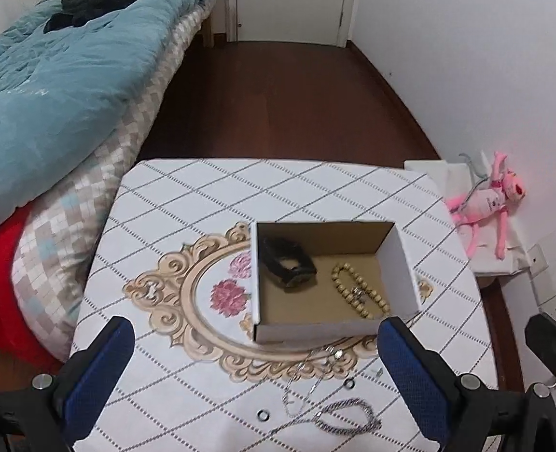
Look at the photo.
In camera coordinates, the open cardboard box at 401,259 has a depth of 33.0 cm.
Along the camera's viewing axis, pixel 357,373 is 30.6 cm out.
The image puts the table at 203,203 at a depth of 42.8 cm.
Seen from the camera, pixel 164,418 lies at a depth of 25.3 cm.
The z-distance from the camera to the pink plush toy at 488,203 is 73.7 cm.
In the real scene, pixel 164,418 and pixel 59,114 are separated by 45.9 cm, point to point.
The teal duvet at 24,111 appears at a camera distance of 31.0 cm.
